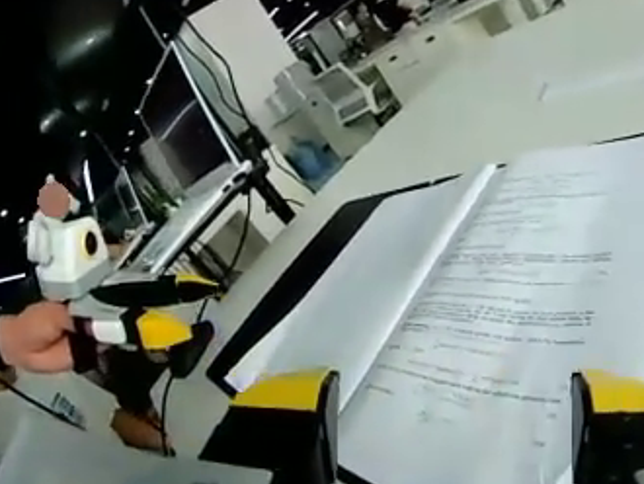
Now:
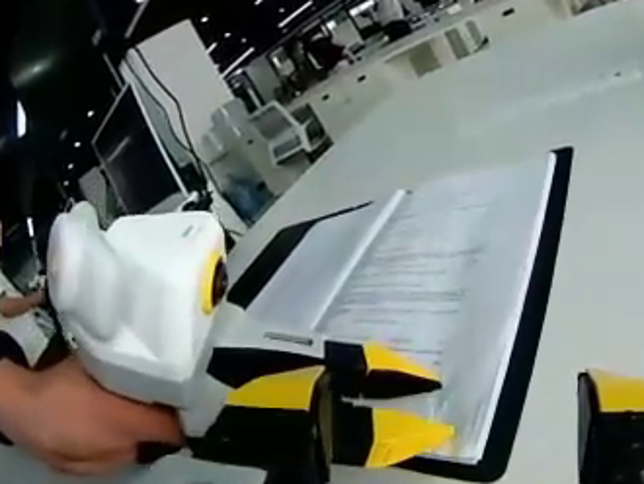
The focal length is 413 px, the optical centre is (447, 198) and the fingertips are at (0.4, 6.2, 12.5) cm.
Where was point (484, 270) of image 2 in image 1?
[616, 270]
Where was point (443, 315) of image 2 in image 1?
[567, 321]
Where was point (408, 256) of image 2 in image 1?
[508, 249]
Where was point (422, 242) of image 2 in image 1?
[525, 234]
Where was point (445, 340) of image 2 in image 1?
[574, 353]
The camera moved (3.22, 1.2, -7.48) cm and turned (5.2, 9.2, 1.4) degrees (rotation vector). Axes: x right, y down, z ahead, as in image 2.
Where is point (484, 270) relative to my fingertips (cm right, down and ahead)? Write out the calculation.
In image 1: (616, 270)
Lens distortion: too large to triangulate
Estimated depth: about 29.4 cm
Right of the camera = (x - centre x) * depth / focal length = (484 - 447) * 29.4 / 413 = 2.6 cm
Down from the camera = (y - centre y) * depth / focal length = (270 - 198) * 29.4 / 413 = 5.1 cm
From the fingertips = (right, down, depth) - fingertips = (2.6, 5.1, 29.4) - (0.4, 6.2, 12.5) = (2.2, -1.1, 16.9) cm
Is that point where the fingertips would close? no
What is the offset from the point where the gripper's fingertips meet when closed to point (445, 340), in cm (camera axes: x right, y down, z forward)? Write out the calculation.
In image 1: (574, 353)
Lens distortion: too large to triangulate
Estimated depth: about 25.1 cm
Right of the camera: about -0.1 cm
Down from the camera: about 9.0 cm
From the fingertips = (right, down, depth) - fingertips = (-0.1, 9.0, 25.1) - (0.4, 6.2, 12.5) = (-0.5, 2.8, 12.6) cm
Is that point where the fingertips would close? no
